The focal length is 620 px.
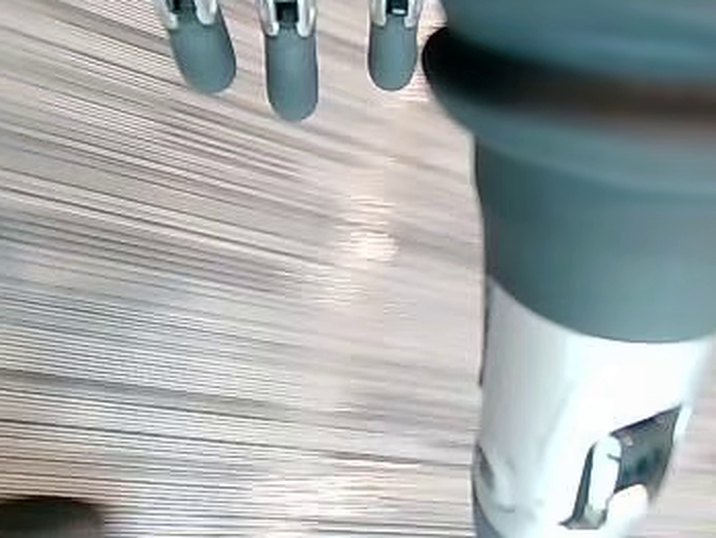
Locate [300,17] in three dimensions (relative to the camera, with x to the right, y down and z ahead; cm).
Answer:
(-1.8, -7.7, 18.4)

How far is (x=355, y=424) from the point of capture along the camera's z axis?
0.604 m

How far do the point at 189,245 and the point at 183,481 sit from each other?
0.200 meters

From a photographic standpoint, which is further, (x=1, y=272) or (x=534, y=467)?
(x=1, y=272)

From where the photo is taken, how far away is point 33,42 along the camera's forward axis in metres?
0.475

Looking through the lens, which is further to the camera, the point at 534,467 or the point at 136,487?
the point at 136,487

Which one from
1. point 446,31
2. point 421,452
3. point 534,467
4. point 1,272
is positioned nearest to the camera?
point 446,31

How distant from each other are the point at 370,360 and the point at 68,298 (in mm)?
264

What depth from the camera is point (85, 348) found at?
1.666ft

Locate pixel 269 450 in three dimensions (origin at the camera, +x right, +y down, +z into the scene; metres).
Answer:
(-0.078, 0.160, 0.576)

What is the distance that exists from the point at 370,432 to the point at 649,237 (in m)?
0.575

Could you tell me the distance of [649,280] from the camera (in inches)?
2.42

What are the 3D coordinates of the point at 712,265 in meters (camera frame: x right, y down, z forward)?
(0.036, 0.000, 0.060)

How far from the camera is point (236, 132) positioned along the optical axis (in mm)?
536

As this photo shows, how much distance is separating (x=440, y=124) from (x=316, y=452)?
0.337 m

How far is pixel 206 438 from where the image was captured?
554 mm

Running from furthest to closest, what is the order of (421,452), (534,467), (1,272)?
1. (421,452)
2. (1,272)
3. (534,467)

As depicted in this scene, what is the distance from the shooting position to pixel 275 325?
0.564 metres

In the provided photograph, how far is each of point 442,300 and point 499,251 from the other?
0.557 metres

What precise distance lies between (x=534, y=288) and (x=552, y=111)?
2.2 centimetres

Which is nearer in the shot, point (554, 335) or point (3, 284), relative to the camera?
point (554, 335)

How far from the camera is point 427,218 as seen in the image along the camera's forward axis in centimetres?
60.8

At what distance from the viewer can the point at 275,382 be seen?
57.0 centimetres
